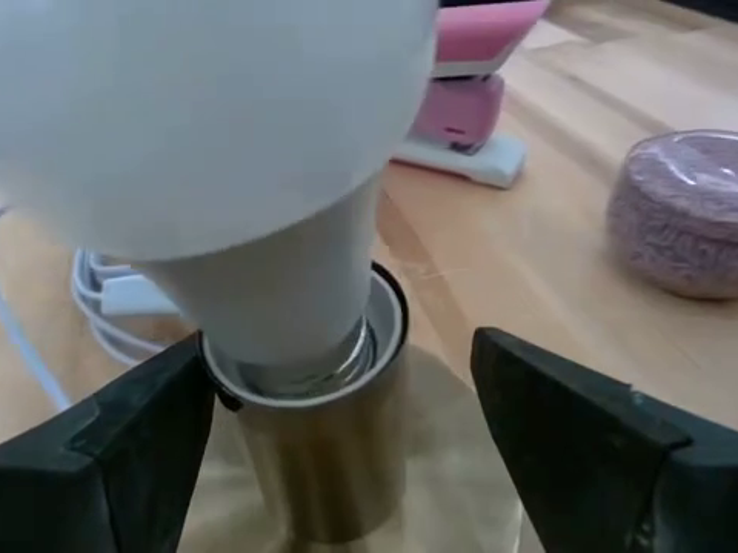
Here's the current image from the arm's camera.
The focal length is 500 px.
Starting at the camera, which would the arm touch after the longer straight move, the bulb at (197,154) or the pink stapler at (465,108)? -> The pink stapler.
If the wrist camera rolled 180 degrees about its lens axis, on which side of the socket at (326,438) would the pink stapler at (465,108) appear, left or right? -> Left.
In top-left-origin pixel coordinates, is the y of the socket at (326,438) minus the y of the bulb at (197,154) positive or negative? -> Positive.
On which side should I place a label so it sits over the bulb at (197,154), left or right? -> Left.
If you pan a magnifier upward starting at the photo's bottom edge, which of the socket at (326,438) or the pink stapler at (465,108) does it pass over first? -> The socket.
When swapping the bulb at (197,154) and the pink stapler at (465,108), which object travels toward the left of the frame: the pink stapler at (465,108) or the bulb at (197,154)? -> The pink stapler.
